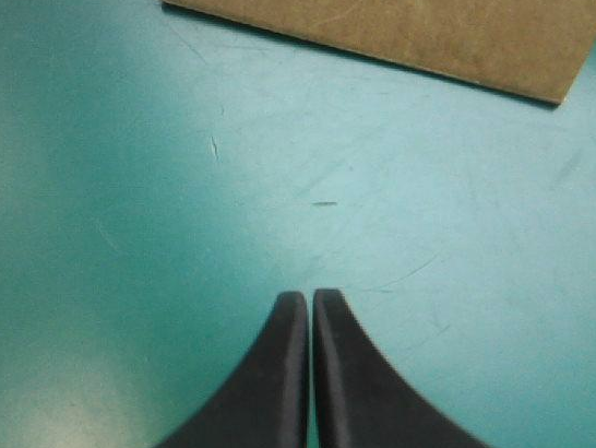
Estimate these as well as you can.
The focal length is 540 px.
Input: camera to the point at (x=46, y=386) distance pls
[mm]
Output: about 208 millimetres
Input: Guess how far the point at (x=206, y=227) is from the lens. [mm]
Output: about 218 millimetres
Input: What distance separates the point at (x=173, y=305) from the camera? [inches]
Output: about 8.4 inches
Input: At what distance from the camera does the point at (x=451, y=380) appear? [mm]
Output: about 207 millimetres
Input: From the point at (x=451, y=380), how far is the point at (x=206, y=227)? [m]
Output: about 0.111 metres
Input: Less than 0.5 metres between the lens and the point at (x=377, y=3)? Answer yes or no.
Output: yes
